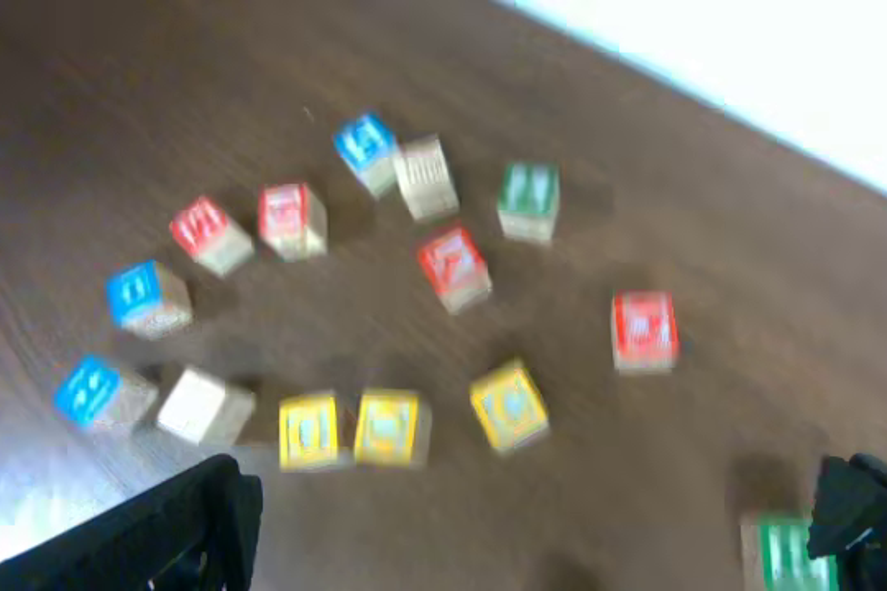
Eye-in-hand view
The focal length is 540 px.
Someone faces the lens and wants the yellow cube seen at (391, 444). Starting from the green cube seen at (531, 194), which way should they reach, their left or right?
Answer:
Right
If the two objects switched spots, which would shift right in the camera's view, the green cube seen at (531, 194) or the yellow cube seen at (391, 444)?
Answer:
The yellow cube
